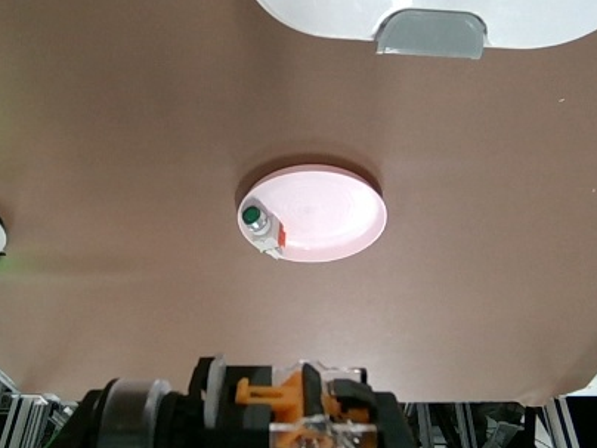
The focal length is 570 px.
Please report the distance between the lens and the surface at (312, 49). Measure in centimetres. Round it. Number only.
53
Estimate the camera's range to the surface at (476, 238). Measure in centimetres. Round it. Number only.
77
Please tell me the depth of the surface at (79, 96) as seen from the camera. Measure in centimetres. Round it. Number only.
57
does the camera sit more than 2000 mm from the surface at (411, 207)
No.
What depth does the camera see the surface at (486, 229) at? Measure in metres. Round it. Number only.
0.75
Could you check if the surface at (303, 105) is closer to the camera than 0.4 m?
No.
